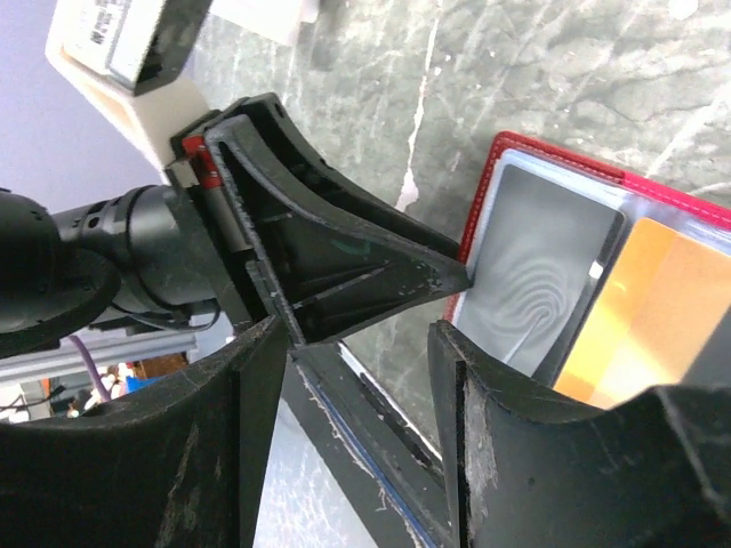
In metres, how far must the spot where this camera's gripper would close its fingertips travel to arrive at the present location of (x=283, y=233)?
0.06

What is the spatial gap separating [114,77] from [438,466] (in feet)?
0.80

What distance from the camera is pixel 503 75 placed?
0.19 metres

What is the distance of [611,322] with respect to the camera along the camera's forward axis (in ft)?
0.51

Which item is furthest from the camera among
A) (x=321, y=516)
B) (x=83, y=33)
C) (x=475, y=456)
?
(x=321, y=516)

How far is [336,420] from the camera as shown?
354mm

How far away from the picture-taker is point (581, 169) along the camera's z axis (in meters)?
0.16

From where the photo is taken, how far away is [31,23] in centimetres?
53.1

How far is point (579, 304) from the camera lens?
0.16 metres

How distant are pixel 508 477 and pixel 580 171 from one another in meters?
0.13

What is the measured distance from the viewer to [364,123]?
28.6cm

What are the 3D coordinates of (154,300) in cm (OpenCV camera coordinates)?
(-9.8, 1.3, 20.0)

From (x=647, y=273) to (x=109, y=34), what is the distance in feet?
0.62

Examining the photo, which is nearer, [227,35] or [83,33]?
[83,33]

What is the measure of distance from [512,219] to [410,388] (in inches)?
5.29

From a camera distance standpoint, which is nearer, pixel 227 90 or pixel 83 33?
pixel 83 33

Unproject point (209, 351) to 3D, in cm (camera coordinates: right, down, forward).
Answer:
(-26.3, 12.8, 71.6)

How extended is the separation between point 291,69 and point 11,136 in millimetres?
440

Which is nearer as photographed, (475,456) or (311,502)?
(475,456)

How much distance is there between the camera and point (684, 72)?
138 millimetres

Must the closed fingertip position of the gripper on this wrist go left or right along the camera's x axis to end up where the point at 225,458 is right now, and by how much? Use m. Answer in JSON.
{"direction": "left", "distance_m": 0.028}

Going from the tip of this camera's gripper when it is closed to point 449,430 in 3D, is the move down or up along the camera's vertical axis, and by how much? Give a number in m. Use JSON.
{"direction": "down", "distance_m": 0.024}

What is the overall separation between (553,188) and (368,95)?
0.15 meters

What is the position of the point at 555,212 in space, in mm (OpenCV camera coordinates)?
(68, -22, 168)

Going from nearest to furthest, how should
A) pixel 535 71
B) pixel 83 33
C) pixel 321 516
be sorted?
pixel 83 33
pixel 535 71
pixel 321 516

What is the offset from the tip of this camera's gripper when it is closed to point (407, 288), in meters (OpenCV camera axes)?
(0.018, -0.009, 0.051)

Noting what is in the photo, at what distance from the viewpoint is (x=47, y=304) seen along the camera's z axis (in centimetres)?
17.2
